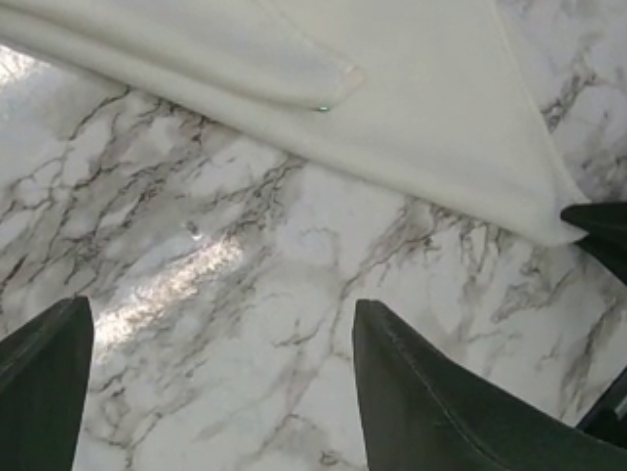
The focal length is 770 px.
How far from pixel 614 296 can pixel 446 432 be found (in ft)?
1.773

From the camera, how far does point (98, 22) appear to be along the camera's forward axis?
1.075ft

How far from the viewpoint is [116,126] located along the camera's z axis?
0.342 metres

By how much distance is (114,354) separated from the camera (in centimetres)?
34.3

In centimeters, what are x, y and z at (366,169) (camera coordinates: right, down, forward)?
(2.9, -3.7, 43.3)

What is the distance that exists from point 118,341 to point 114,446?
1.89 inches

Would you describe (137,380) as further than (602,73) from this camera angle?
No

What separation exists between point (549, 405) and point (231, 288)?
27.1 cm

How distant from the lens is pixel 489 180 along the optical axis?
0.496 m

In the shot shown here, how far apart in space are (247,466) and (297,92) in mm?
193

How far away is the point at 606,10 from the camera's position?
57.4 cm

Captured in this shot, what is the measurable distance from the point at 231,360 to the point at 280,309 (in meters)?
0.038

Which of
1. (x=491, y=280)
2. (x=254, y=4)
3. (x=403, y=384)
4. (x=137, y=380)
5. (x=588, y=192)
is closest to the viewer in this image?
(x=403, y=384)

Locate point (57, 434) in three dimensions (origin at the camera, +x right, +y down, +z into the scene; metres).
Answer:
(-0.041, 0.032, 0.121)

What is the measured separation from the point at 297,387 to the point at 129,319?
0.105 meters

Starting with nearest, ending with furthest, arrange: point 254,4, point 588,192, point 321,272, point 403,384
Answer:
point 403,384 < point 254,4 < point 321,272 < point 588,192

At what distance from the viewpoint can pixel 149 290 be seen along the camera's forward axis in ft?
1.160

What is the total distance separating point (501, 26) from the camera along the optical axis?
501 millimetres

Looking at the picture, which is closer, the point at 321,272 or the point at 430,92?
the point at 321,272

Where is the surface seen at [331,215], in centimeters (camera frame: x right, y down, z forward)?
(0.9, -1.1, 41.9)

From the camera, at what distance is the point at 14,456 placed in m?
0.100

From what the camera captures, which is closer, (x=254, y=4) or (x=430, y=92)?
(x=254, y=4)

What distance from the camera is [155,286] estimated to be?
355mm
